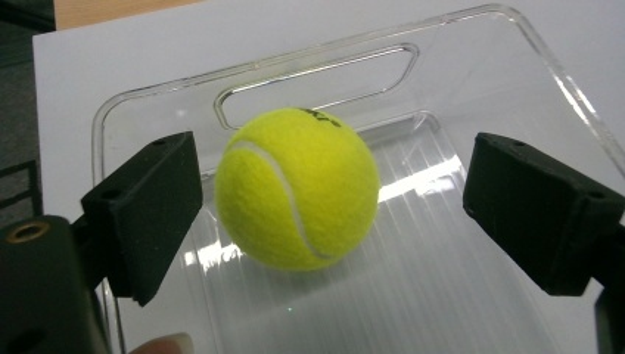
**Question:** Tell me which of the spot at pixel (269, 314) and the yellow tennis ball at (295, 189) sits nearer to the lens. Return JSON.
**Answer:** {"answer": "yellow tennis ball at (295, 189)"}

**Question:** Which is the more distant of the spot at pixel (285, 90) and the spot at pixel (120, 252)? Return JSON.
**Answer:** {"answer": "spot at pixel (285, 90)"}

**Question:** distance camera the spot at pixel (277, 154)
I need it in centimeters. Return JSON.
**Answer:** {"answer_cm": 11.1}

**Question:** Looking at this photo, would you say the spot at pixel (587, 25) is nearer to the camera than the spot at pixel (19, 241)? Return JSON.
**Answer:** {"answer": false}

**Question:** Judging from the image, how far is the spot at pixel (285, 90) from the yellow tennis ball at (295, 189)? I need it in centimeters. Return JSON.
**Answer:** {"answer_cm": 9.8}

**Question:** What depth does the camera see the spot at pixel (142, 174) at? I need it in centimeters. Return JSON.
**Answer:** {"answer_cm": 7.4}

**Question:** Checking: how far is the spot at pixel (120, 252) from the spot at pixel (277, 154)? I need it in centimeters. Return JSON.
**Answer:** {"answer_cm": 5.7}

